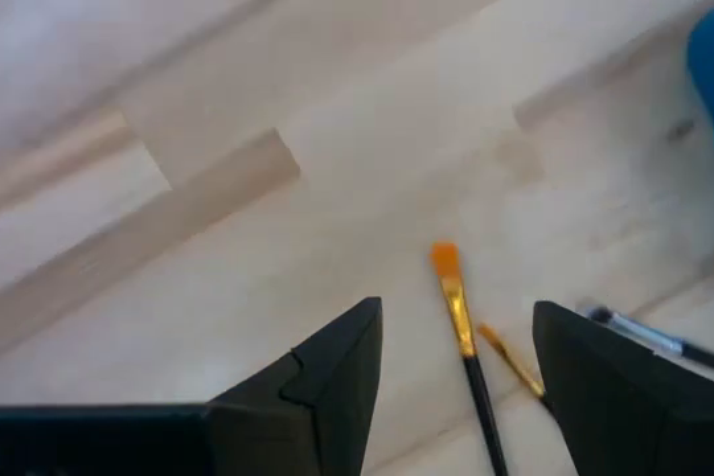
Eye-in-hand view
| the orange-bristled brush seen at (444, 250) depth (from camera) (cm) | 19.8 |
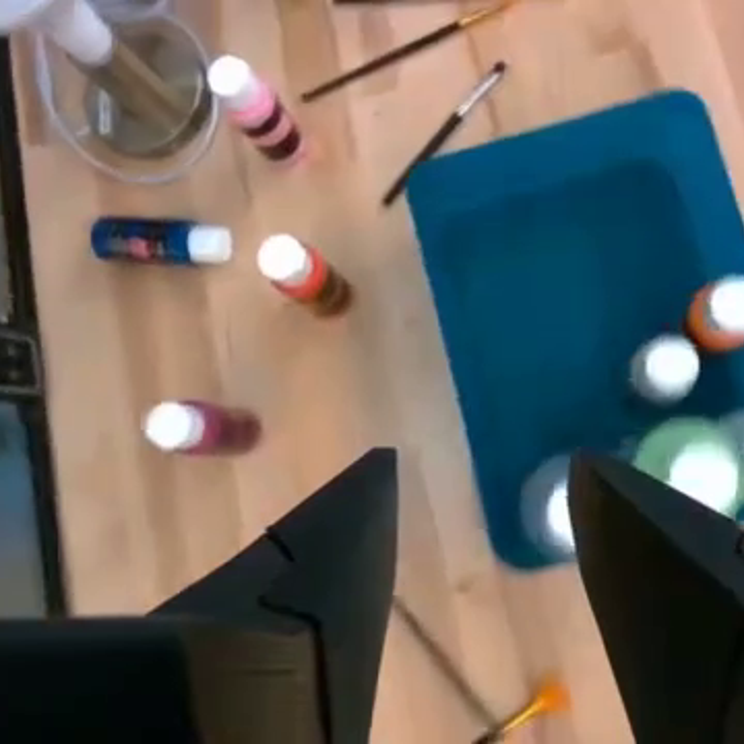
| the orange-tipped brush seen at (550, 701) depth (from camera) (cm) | 42.2 |
